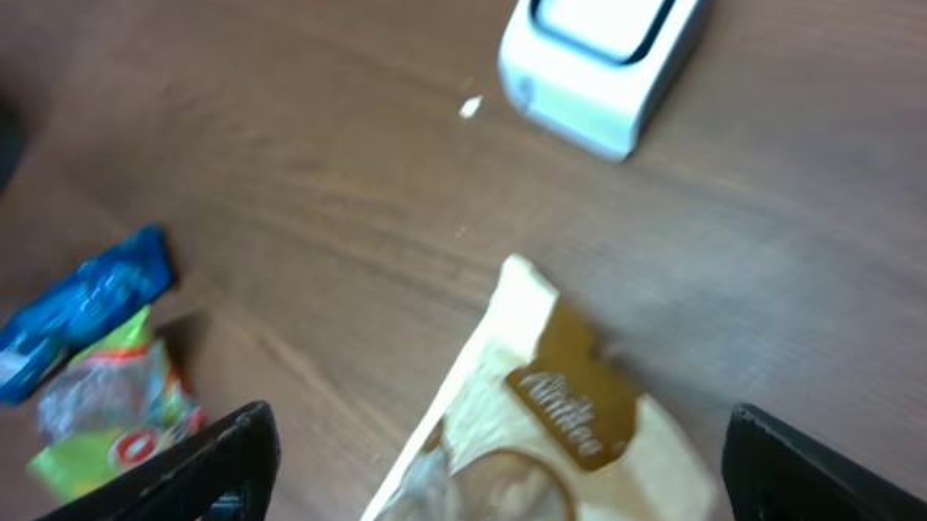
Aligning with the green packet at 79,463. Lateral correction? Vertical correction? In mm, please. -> left 244 and down 167
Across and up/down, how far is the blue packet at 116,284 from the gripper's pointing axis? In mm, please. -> left 275 and down 106
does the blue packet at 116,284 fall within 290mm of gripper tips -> nope
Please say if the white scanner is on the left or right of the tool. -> right
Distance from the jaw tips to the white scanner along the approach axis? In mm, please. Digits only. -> 207
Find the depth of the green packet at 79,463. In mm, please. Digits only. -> 293
